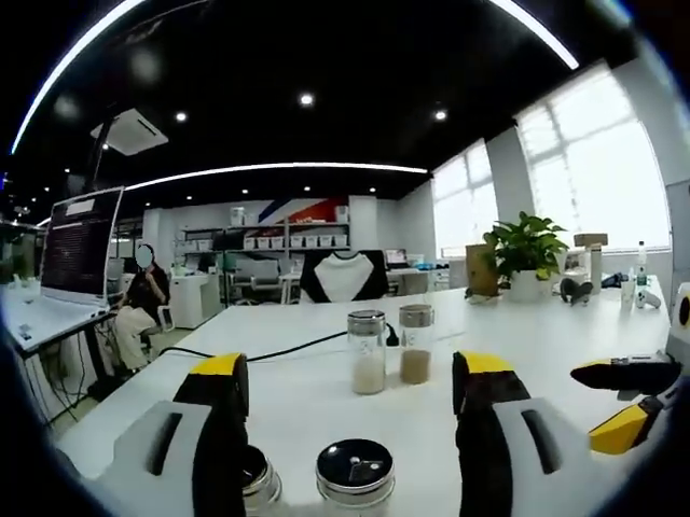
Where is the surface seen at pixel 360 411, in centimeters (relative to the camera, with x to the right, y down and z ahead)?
(1.1, 20.4, 24.6)

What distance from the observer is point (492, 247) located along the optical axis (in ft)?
2.910

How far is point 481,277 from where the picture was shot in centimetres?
95.6

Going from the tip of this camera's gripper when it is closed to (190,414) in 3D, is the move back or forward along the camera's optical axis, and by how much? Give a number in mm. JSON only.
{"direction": "back", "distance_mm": 77}

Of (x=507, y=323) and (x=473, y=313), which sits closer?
(x=507, y=323)

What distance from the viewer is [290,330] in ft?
2.054

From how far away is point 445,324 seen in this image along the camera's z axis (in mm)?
599

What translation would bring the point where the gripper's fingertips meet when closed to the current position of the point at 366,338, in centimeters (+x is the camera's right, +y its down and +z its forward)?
(2.1, 6.0, 16.3)

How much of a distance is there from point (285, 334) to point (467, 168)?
12.112 feet

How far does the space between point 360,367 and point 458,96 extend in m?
3.193

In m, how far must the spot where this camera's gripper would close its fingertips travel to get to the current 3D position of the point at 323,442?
0.169

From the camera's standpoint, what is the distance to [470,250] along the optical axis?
104.9cm

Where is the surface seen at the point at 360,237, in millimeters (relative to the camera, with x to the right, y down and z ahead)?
(196, -436, 5315)

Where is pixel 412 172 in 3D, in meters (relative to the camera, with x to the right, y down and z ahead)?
(1.351, -1.871, 4.738)

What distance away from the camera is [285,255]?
5028mm

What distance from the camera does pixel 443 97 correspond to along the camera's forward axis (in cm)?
222.5

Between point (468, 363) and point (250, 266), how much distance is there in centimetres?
485.9

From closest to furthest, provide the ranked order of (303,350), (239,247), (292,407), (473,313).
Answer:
(292,407)
(303,350)
(473,313)
(239,247)

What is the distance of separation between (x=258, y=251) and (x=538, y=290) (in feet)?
16.952

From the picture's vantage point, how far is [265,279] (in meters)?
4.322

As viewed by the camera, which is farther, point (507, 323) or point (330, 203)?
point (330, 203)

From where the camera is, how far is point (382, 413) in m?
0.241

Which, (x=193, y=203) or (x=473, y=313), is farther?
(x=193, y=203)

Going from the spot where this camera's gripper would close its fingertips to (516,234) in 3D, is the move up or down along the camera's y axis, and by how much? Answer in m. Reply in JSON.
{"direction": "up", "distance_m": 0.138}

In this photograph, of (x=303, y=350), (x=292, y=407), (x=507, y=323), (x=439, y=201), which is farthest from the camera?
(x=439, y=201)

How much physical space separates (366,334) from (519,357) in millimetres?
317

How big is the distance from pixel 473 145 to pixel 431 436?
3806mm
